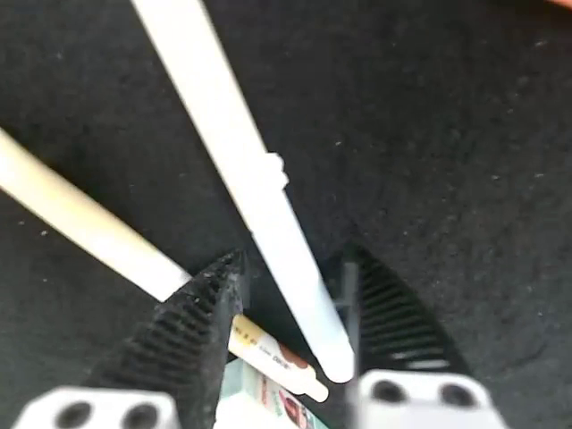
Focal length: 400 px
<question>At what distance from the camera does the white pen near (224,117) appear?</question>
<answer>10.4 cm</answer>
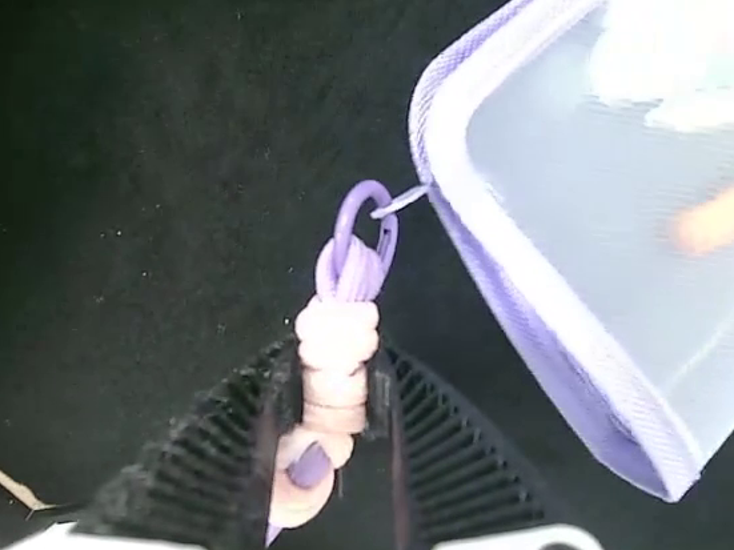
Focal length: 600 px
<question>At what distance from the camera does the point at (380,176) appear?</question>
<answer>21.9 cm</answer>
